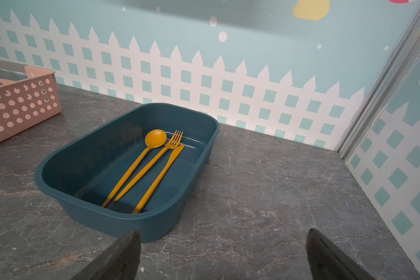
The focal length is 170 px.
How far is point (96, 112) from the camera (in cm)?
41.5
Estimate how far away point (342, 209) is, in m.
0.30
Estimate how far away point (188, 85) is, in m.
0.49
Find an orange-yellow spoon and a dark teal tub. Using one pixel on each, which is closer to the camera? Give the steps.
Orange-yellow spoon: at (156, 138), depth ≈ 33.8 cm
Dark teal tub: at (63, 154), depth ≈ 20.6 cm
Comparison: 20.6 < 33.8
Answer: dark teal tub
